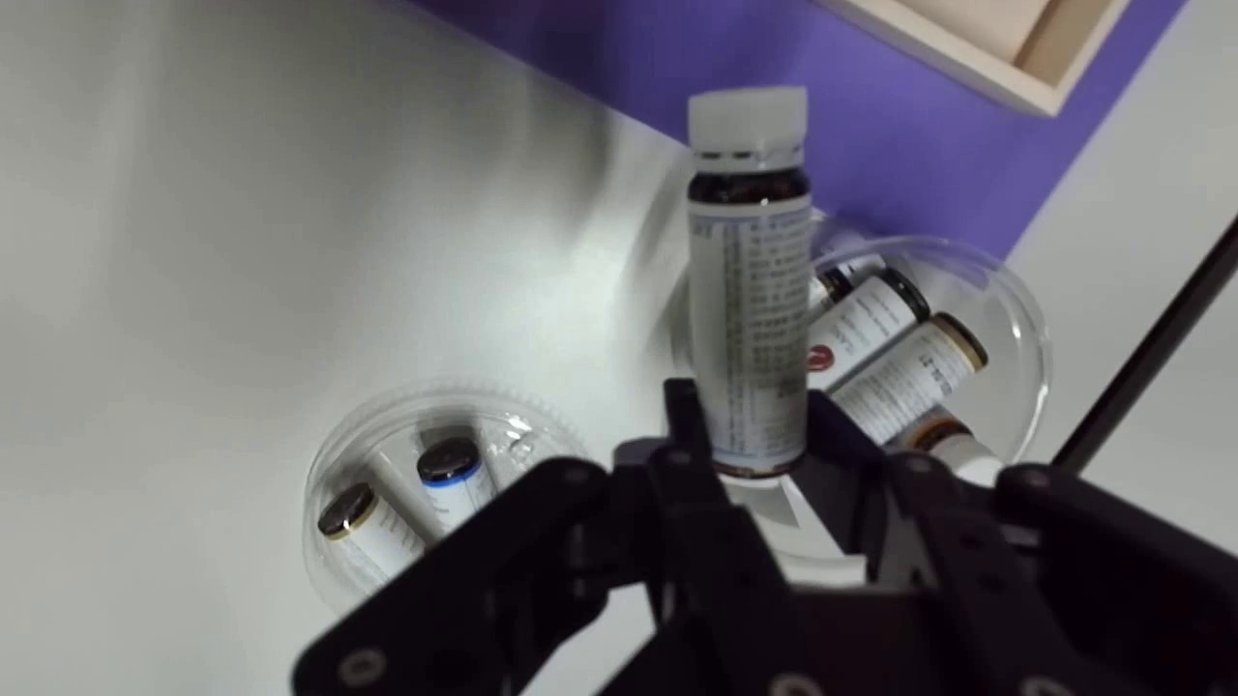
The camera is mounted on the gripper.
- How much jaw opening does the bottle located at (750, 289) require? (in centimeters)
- 2.6 centimeters
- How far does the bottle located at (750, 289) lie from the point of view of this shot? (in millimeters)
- 146 millimeters
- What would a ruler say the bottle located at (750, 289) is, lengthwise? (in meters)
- 0.081 meters
